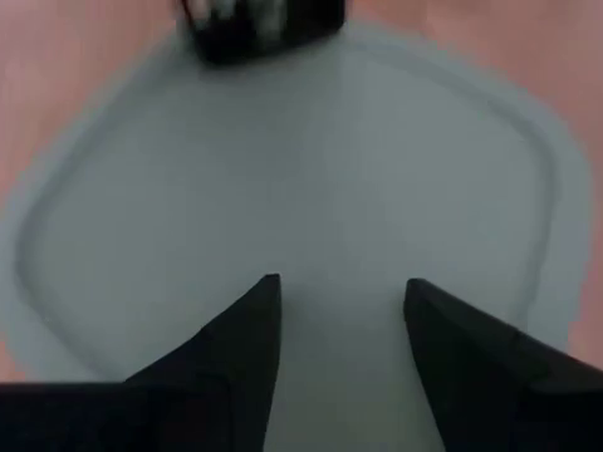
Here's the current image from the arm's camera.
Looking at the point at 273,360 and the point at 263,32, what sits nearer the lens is the point at 273,360.
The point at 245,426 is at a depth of 0.069 m.
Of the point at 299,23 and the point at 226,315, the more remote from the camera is the point at 299,23.
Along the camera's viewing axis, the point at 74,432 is 0.037 m out.
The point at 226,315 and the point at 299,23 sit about 0.133 m from each other.
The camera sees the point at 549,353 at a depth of 0.066 m.
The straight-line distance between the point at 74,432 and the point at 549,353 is 0.068 m.
